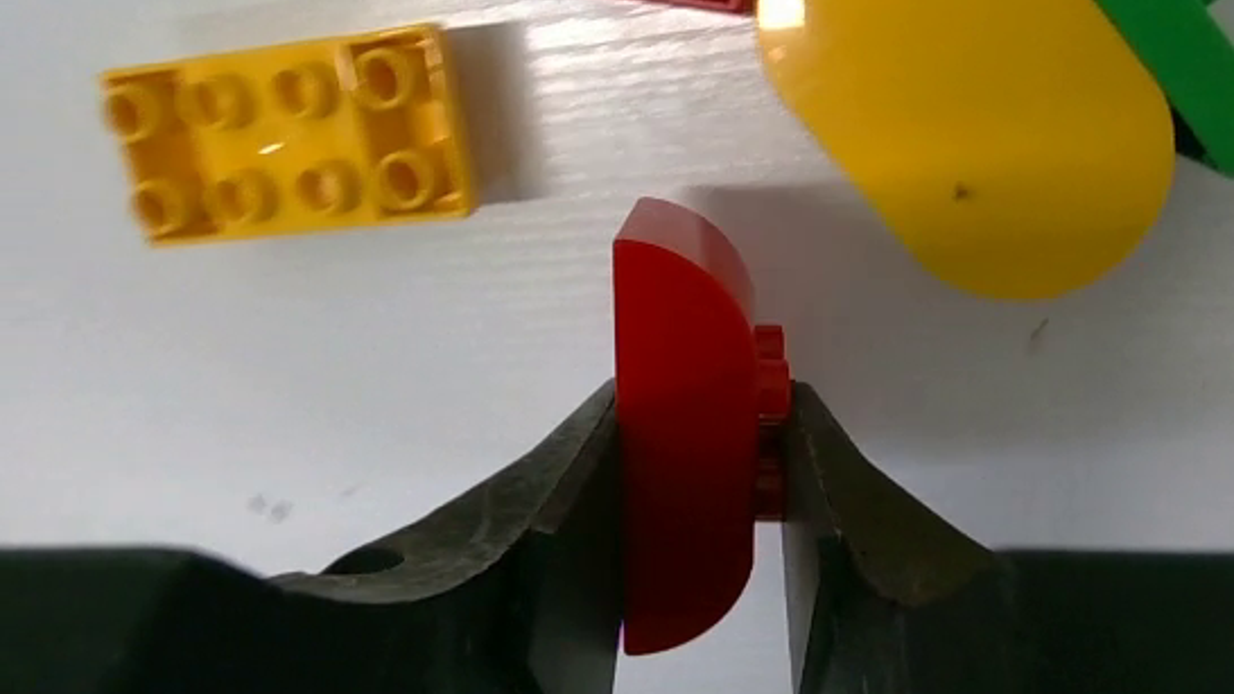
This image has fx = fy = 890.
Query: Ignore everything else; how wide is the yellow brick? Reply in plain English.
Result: Approximately 3.1 cm.
